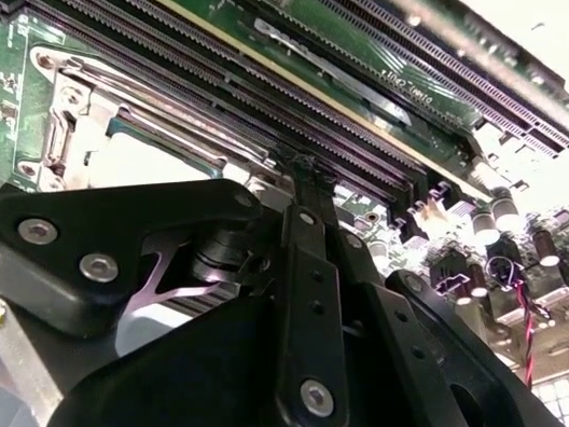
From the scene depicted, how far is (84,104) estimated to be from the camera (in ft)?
0.451

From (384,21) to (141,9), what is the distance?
2.60 inches

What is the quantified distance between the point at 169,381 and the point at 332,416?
2.4 cm

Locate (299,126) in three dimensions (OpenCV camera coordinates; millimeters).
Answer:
(5, -28, 137)

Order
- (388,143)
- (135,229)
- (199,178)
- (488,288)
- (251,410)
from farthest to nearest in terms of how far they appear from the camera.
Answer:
(488,288), (199,178), (388,143), (135,229), (251,410)

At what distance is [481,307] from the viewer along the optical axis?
0.184 meters

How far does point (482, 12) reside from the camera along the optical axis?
4.5cm

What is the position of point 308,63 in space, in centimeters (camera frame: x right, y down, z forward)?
(0.6, -3.6, 10.4)

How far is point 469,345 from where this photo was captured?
10.2cm

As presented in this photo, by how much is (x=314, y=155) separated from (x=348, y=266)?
0.048 metres

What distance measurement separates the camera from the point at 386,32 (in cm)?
10.7

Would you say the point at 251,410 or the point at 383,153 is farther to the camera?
the point at 383,153

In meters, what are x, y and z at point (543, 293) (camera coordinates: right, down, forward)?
(0.098, 0.030, 0.163)

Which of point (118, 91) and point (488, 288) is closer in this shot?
point (118, 91)

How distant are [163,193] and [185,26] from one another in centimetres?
5.0

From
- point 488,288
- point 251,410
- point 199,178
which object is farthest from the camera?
point 488,288

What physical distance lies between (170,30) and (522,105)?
9.9 centimetres

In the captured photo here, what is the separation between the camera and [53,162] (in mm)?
159

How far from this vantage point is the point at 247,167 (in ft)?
0.498

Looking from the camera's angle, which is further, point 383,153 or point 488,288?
point 488,288

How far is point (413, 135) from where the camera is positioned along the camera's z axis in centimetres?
11.2

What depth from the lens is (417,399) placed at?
2.74 inches

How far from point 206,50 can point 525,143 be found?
0.335ft
